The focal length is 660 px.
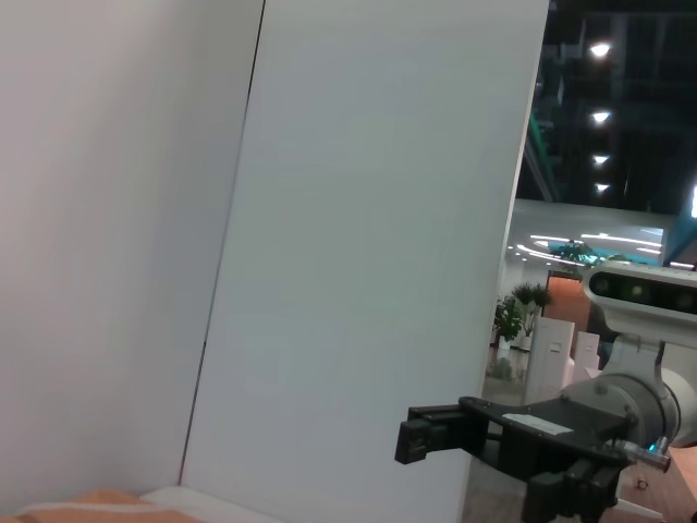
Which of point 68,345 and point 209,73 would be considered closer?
point 68,345

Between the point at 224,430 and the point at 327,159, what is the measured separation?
376mm

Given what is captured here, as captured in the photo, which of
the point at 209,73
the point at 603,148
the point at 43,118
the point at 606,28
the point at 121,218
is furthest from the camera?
the point at 603,148

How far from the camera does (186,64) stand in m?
0.81

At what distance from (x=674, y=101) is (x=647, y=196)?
0.68 metres

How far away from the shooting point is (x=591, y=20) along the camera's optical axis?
12.117ft

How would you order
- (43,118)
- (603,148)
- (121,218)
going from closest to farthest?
1. (43,118)
2. (121,218)
3. (603,148)

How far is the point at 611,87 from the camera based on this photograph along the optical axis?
409.5 cm

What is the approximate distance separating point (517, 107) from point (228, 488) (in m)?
0.59

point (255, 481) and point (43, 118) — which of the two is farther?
point (255, 481)

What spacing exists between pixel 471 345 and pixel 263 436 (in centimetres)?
29.2

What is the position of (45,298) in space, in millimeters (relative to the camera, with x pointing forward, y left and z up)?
(699, 309, -35)

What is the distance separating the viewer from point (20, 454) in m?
0.69

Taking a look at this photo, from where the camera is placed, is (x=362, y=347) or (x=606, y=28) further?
(x=606, y=28)

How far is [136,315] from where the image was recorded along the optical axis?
789mm

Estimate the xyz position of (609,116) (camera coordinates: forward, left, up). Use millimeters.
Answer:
(4303, -1722, 954)

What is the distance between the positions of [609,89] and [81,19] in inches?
157.59

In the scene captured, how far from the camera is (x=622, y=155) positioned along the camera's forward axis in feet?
14.63

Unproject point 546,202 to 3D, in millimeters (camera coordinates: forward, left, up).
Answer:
(4632, -1423, 433)

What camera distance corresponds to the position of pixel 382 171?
2.672 feet

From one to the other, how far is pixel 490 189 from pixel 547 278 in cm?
294.1

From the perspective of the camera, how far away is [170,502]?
824 millimetres

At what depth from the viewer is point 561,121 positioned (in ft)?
14.70
